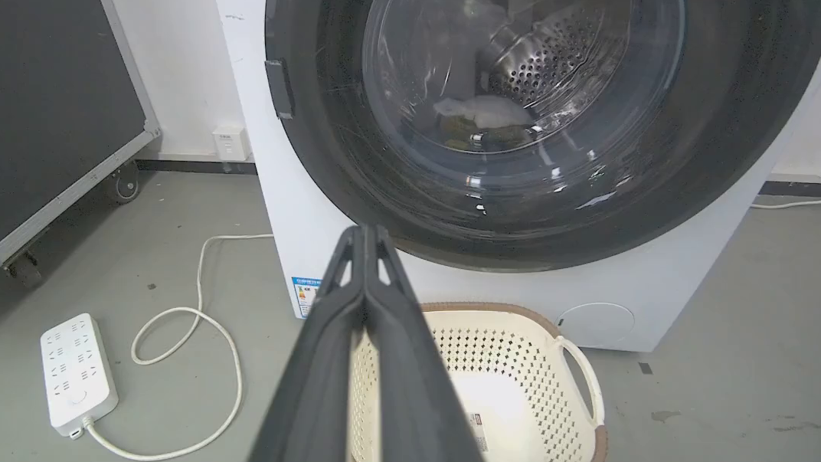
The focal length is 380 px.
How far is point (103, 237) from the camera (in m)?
1.015
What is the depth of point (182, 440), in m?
0.568
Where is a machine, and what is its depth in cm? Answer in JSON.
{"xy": [516, 102], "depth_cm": 43.0}
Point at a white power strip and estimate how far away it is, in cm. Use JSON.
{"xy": [81, 393], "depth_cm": 61.1}
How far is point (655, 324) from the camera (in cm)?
55.4
